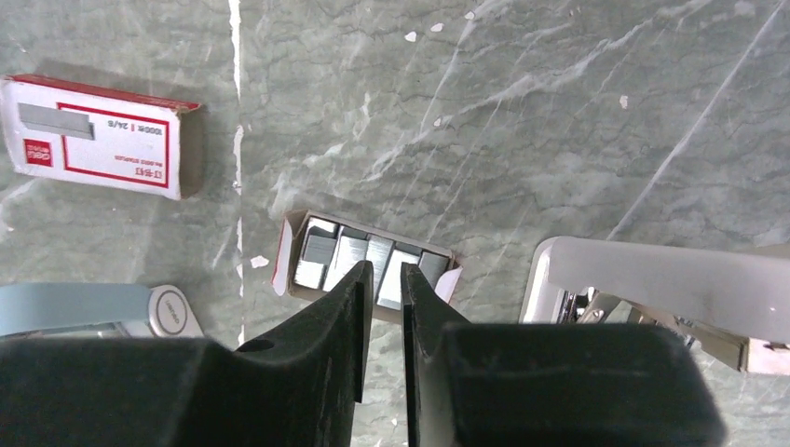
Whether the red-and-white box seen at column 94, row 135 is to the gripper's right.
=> no
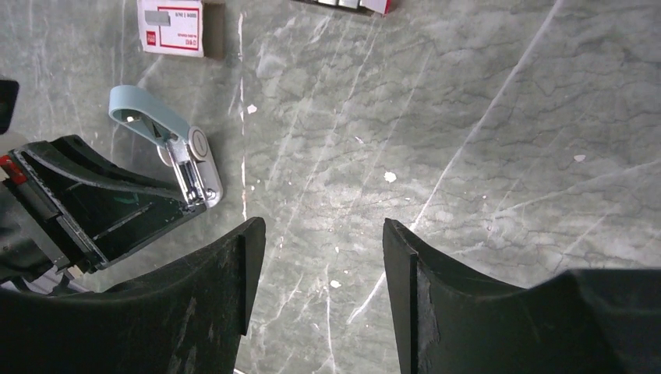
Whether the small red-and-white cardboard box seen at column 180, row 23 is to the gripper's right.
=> no
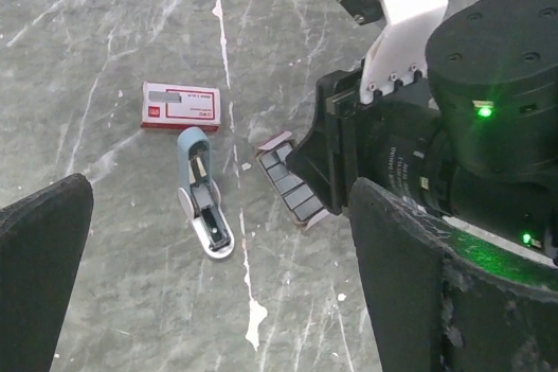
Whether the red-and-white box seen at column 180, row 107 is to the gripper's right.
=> no
